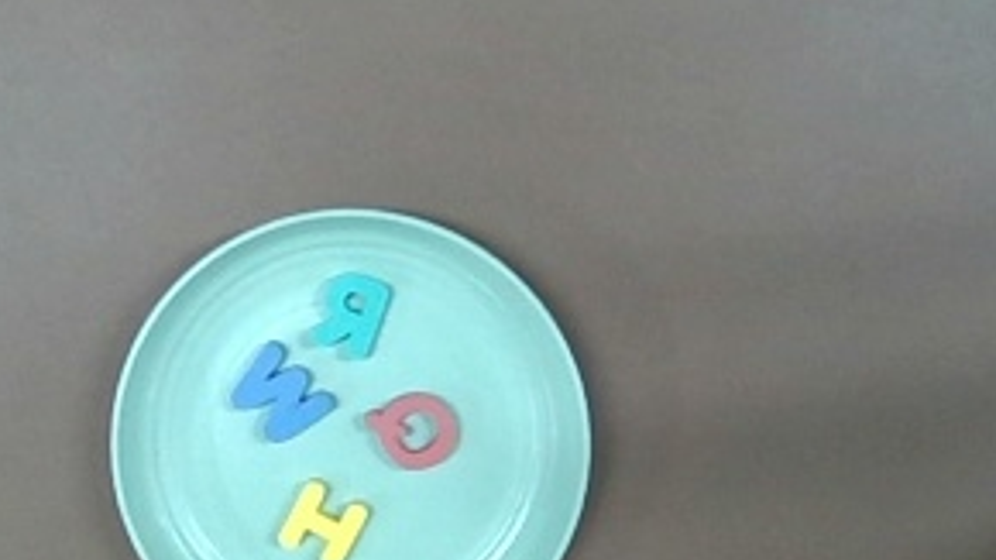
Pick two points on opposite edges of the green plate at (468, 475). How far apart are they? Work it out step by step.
Real size ~ 20.1 cm
Edge pixels: (111, 444), (589, 444)
Apparent size = 589 - 111 = 478 px
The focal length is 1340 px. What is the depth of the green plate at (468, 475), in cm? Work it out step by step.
Distance = focal length * real size / apparent size = 1340 * 20.1 / 478 = 56.3 cm
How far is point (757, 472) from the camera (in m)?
0.584
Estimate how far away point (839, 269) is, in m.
0.574
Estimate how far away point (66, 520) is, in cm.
58.9
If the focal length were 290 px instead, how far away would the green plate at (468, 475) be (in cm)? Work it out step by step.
Distance = focal length * real size / apparent size = 290 * 20.1 / 478 = 12.2 cm
